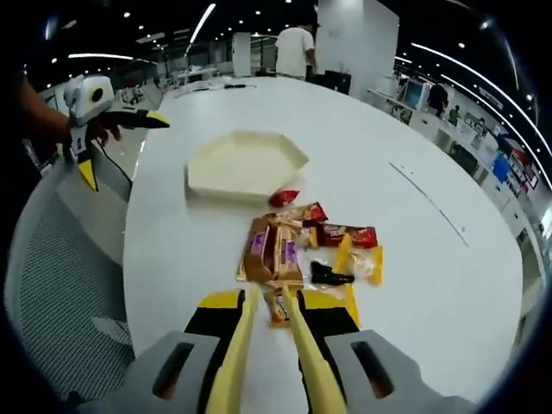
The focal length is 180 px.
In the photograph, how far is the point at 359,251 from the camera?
7.92 inches

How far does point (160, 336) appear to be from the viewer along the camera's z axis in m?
0.132

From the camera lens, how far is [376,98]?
2.091 meters

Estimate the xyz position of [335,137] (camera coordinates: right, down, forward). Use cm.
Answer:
(17.5, -20.1, 45.2)

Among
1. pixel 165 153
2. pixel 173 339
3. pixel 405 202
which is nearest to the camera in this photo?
pixel 173 339

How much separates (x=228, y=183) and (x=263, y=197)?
3.29 inches

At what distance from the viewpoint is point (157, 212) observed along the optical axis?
249mm

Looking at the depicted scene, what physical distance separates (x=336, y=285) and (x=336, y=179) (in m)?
0.201

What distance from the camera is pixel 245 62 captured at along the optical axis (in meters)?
4.460

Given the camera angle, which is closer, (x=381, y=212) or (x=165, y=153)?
(x=381, y=212)

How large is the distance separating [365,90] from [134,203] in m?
3.029

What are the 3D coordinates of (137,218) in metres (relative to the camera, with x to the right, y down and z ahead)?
(-0.219, 0.013, 0.238)

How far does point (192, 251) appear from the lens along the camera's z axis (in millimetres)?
209

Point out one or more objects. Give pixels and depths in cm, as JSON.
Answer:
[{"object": "small snack packet", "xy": [278, 307], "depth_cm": 16.1}, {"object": "tray", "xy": [246, 161], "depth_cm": 33.7}]

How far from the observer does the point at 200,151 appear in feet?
1.073

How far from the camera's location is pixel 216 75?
418.8cm

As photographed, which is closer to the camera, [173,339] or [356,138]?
[173,339]

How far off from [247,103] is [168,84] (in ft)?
20.299
